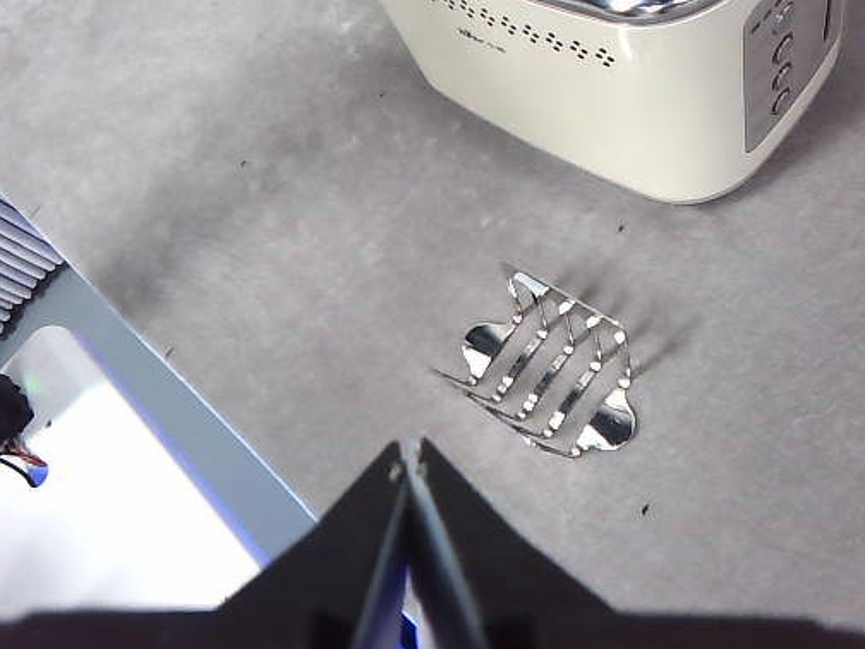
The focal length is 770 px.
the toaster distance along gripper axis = 22.6 cm
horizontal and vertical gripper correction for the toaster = Right by 9.6 cm and up by 6.1 cm
